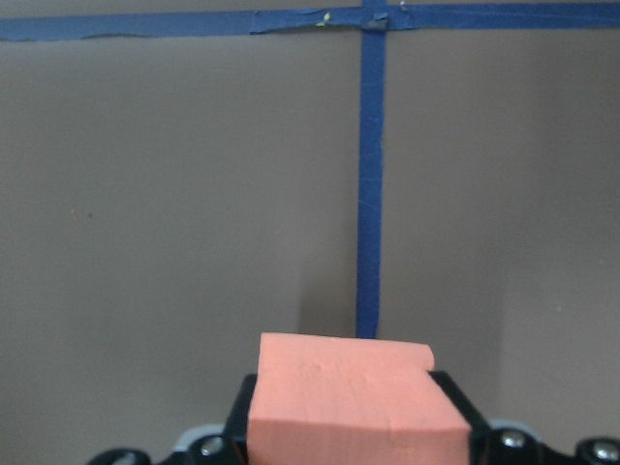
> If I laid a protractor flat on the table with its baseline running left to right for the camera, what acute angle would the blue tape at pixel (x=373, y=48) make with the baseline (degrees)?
90 deg
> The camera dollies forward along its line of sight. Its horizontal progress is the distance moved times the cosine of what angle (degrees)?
82 deg
